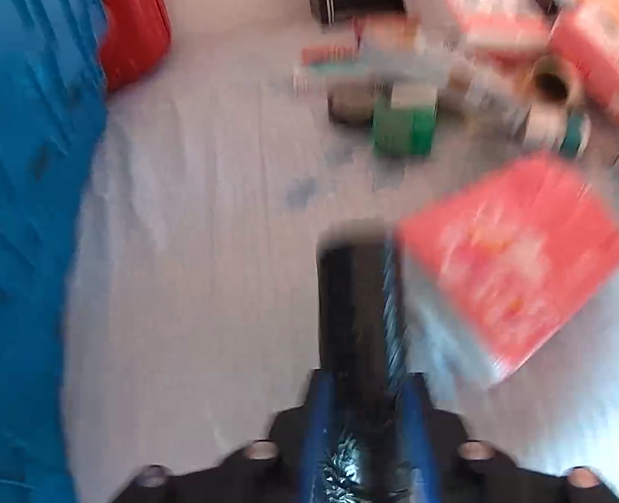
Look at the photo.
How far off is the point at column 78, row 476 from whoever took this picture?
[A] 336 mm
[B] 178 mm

B

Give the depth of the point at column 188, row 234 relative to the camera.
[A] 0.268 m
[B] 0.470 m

A

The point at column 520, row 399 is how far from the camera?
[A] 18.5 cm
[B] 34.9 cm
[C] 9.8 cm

A

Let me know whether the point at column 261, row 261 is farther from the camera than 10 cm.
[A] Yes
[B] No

A

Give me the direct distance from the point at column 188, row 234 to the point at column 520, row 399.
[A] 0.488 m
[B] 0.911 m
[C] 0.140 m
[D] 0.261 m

D

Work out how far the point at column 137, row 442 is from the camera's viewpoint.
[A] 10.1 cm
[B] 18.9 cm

B

